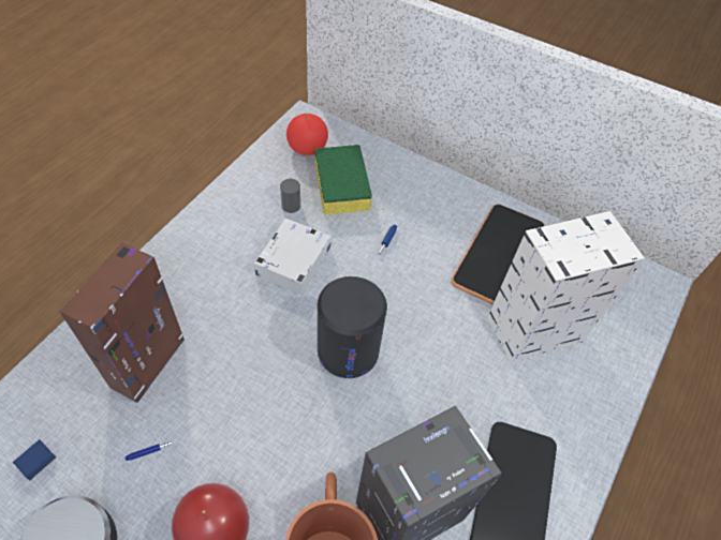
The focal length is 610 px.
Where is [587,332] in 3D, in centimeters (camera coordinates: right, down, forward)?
(26.5, 7.4, 74.0)

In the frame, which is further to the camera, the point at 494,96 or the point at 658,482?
the point at 658,482

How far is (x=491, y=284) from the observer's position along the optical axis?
79.5 cm

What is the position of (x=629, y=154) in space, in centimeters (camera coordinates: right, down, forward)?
(33.6, -14.5, 79.5)

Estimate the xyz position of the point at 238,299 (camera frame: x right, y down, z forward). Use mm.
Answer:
(-154, 37, 768)

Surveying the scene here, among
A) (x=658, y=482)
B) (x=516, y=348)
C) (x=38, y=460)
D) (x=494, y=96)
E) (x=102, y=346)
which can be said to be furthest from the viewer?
(x=658, y=482)

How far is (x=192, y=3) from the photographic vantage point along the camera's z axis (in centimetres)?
264.6

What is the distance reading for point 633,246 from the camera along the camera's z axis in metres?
0.628

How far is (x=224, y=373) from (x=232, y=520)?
19.0 cm

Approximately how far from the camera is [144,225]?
1.927 meters

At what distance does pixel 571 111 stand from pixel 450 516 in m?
0.519

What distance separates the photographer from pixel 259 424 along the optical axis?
676 mm

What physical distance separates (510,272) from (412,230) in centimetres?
19.5

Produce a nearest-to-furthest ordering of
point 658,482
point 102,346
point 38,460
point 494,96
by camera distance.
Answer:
1. point 102,346
2. point 38,460
3. point 494,96
4. point 658,482

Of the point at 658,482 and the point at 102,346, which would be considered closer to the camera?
the point at 102,346

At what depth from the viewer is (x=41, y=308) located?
173.1cm

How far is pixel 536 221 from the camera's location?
0.860 meters

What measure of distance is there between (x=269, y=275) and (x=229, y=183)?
0.185m

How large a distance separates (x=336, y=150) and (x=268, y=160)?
10.6cm

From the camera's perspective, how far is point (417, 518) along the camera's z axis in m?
0.479

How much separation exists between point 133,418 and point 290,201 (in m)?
0.345

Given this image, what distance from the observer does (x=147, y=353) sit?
65.6cm
